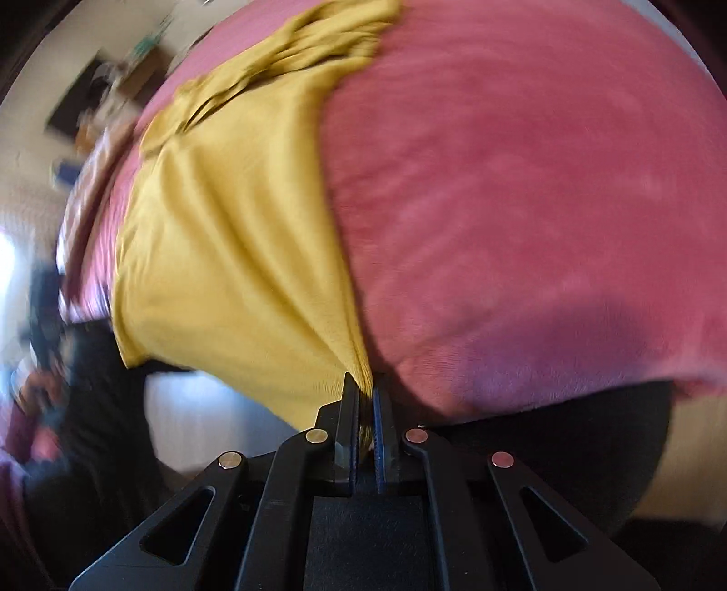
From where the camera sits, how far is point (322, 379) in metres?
0.109

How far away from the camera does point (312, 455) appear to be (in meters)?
0.065

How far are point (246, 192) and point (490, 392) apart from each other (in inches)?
6.16

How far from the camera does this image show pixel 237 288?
0.125 meters

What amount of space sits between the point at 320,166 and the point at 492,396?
13.6 cm

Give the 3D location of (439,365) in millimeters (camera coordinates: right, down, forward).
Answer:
(27, 22, 99)

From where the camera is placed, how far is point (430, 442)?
0.068 m

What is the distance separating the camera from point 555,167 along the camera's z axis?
0.099m

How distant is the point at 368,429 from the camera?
0.091 m

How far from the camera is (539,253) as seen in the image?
0.094 meters

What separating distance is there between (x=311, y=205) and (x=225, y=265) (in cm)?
5.4

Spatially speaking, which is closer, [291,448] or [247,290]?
[291,448]

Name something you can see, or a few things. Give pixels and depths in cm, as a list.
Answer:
- yellow garment (226, 255): 12.9 cm

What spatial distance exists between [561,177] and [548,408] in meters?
0.104

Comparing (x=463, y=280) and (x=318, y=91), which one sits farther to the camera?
(x=318, y=91)

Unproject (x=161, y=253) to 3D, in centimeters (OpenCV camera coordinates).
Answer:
(-13.4, -3.5, 14.6)

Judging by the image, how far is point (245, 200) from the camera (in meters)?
0.138

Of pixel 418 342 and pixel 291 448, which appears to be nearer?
pixel 291 448
